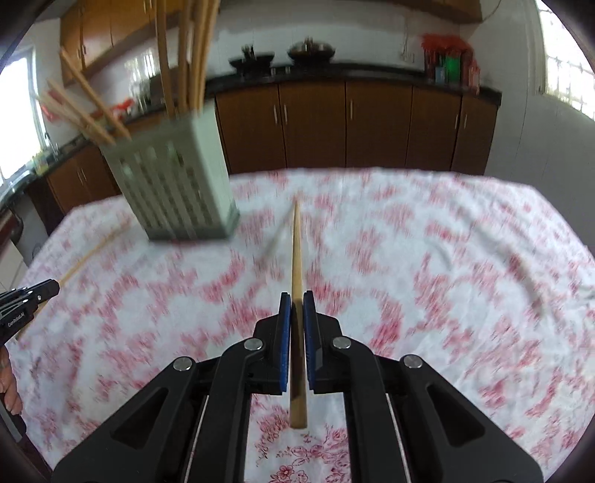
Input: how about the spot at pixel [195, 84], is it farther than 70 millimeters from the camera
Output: yes
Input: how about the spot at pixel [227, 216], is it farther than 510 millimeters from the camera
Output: no
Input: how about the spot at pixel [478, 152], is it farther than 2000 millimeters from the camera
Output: no
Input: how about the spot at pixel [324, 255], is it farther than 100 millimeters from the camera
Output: yes
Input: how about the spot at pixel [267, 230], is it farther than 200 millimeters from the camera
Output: yes
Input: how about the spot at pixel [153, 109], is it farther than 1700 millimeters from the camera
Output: no
